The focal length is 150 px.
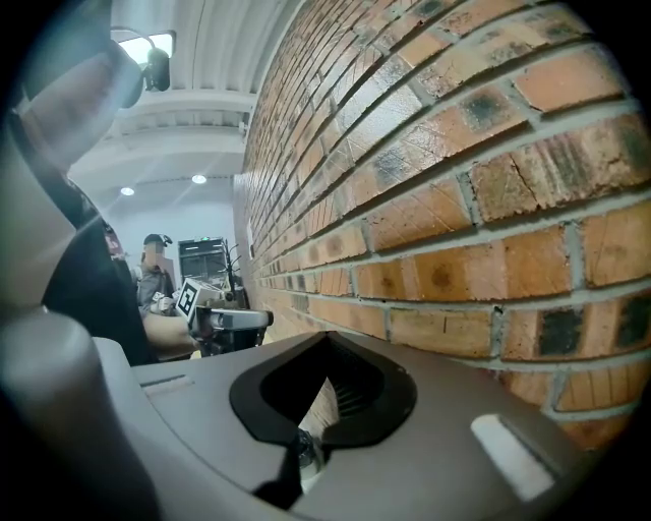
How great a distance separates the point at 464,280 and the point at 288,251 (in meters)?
0.425

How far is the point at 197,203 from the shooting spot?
3767 millimetres

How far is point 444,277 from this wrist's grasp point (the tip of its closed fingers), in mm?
123

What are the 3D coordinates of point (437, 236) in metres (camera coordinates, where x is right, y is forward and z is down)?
(0.103, 0.123, -0.022)

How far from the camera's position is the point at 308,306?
15.30 inches

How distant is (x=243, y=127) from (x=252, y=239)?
1.230 m

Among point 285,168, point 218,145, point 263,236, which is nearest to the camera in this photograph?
point 285,168

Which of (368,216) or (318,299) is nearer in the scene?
(368,216)

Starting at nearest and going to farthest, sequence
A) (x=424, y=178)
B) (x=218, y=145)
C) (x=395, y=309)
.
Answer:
1. (x=424, y=178)
2. (x=395, y=309)
3. (x=218, y=145)

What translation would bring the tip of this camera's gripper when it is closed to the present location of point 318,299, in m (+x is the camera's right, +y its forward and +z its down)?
(-0.011, 0.229, 0.036)

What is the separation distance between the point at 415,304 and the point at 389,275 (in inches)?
1.80

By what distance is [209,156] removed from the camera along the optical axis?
1178mm

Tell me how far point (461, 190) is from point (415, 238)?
0.062 m

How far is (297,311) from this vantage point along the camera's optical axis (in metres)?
0.467

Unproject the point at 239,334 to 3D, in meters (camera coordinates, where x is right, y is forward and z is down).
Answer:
(-0.141, 0.214, 0.120)

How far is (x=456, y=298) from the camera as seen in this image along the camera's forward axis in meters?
0.114

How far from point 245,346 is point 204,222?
210.23 inches

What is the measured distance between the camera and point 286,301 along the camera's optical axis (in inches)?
21.89

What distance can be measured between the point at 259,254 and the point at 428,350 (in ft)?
2.984

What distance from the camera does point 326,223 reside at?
0.885ft

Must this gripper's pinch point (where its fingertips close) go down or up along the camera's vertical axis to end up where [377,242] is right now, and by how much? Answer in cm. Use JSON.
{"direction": "up", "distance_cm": 7.5}

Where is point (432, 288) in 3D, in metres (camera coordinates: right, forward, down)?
(0.105, 0.133, 0.028)

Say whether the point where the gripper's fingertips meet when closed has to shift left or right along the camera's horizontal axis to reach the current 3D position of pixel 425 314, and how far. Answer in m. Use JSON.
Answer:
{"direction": "right", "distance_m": 0.112}

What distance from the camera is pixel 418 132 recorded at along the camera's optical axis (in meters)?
0.114

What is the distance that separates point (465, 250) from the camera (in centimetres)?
10.5

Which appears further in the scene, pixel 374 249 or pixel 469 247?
pixel 374 249

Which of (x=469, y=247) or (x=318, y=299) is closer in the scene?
(x=469, y=247)
